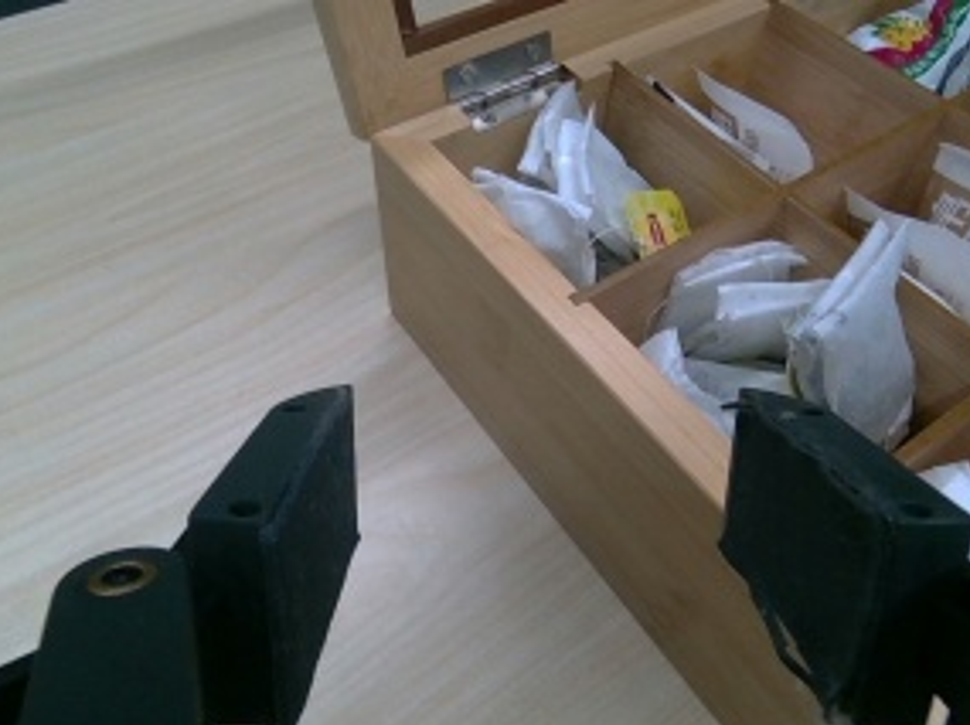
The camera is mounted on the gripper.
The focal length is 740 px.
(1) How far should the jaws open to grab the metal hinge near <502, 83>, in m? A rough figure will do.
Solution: Looks like 0.02 m.
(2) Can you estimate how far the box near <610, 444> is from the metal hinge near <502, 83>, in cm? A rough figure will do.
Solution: Estimated: 12 cm.
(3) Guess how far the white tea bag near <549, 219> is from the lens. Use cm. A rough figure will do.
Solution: I'd estimate 19 cm.
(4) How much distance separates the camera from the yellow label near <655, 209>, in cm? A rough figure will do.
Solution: Looks like 21 cm.
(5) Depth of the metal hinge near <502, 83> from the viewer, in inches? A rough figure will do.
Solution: 9 in from the camera.
